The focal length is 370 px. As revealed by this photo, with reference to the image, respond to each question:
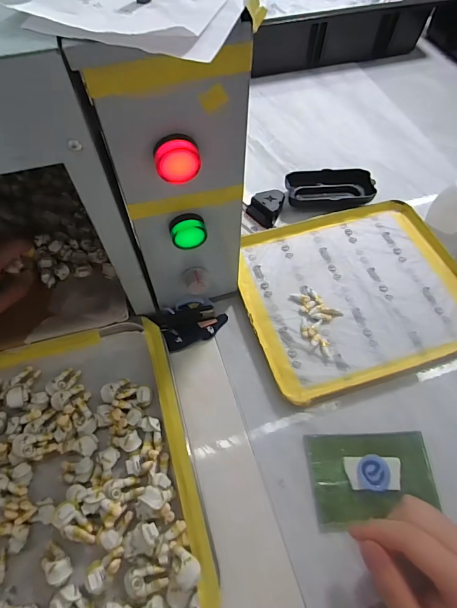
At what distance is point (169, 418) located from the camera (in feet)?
1.109

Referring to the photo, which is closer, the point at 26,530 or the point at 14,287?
the point at 26,530

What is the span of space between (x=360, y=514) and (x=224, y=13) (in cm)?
36.1

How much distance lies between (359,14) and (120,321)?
587 mm

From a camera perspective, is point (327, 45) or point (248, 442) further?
point (327, 45)

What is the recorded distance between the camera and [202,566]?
0.289 m

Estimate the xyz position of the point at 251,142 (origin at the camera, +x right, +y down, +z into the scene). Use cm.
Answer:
(3.4, -24.7, 55.1)

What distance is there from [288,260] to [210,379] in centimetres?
16.4

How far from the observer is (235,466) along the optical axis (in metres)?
0.344

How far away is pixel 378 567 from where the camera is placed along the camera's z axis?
26.8cm

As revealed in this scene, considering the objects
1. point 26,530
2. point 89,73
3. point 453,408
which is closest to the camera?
point 89,73

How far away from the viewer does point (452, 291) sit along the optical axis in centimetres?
42.3

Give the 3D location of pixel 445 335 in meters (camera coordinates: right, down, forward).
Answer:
(0.222, 0.030, 0.392)

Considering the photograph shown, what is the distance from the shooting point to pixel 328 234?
0.451 m

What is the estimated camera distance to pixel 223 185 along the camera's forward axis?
10.56 inches

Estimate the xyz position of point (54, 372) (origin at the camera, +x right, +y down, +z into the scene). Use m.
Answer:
(-0.172, 0.066, 0.372)

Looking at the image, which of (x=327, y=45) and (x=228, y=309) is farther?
(x=327, y=45)

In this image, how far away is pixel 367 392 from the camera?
0.370m

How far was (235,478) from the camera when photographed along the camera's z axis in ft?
1.117

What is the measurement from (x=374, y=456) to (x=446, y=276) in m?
0.221

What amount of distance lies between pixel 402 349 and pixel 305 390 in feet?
0.356

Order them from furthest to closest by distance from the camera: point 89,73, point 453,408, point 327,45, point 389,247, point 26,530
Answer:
1. point 327,45
2. point 389,247
3. point 453,408
4. point 26,530
5. point 89,73

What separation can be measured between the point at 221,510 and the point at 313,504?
0.078 m
